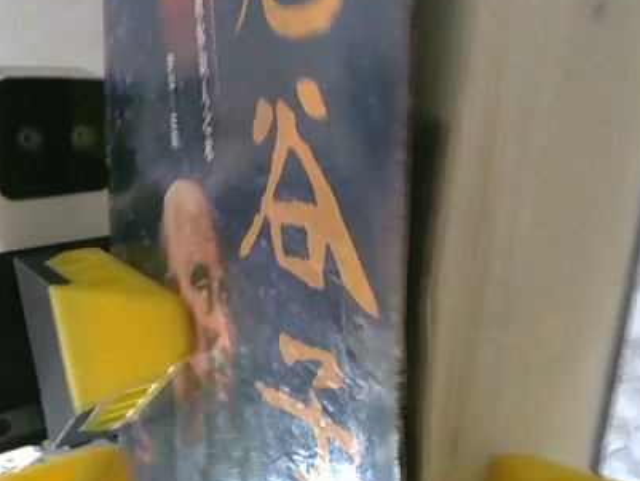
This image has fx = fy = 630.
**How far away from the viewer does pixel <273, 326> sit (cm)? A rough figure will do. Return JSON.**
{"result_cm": 11}

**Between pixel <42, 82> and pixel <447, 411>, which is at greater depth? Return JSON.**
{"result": "pixel <42, 82>"}

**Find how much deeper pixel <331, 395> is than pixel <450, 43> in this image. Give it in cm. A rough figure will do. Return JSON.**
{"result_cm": 2}

